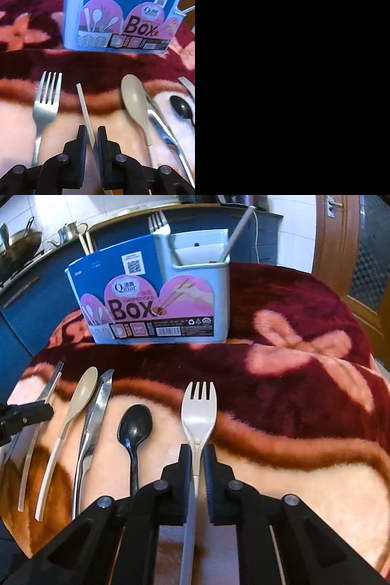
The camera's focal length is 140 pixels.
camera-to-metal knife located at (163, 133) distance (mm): 144
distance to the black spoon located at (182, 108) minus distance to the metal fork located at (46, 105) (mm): 32
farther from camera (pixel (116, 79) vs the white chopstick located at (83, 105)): pixel (116, 79)
